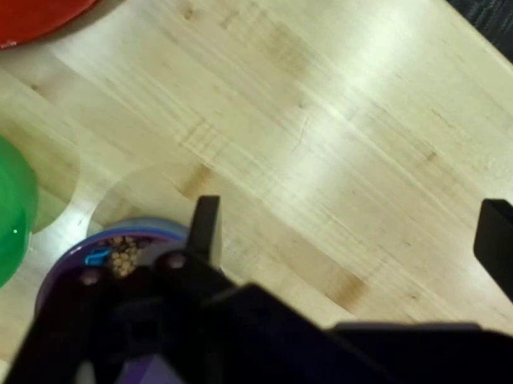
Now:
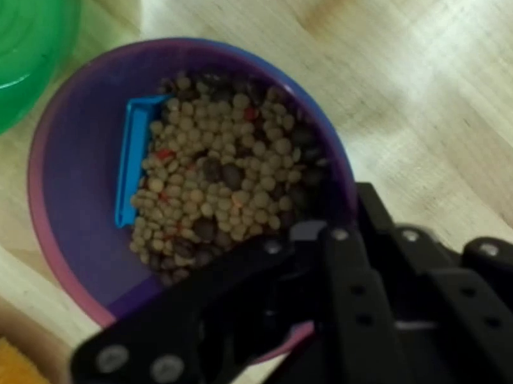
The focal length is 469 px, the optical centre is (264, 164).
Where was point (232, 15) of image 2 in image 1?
[137, 191]
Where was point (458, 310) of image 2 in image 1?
on the gripper
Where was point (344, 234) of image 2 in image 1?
on the gripper
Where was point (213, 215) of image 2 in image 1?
hidden
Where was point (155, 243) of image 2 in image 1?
hidden
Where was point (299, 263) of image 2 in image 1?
on the gripper
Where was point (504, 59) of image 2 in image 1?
[309, 203]
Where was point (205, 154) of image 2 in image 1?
hidden
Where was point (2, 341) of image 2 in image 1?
out of view
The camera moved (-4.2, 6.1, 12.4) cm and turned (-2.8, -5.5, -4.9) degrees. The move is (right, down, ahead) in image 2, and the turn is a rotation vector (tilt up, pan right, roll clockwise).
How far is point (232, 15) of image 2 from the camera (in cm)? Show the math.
Match in image 1: (137, 191)
Lens distortion: small
With the camera's turn undone = (137, 191) rotated by (2.8, 5.5, 4.9) degrees = (183, 159)
Disparity in y = 159 - 15 = 144 px
Pixels from centre = 159 - 164 = -5 px
Depth = (focal length · move down - pixels from centre · move ahead) / disparity = (469 · 6.1 - (-5) · 12.4) / 144 = (2860.9 - (-62)) / 144 = 2922.9 / 144 = 20.3 cm
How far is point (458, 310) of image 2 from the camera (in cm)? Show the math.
Match in image 1: it moves with the camera, so can't triangulate
Depth by eye ≈ 9.0 cm
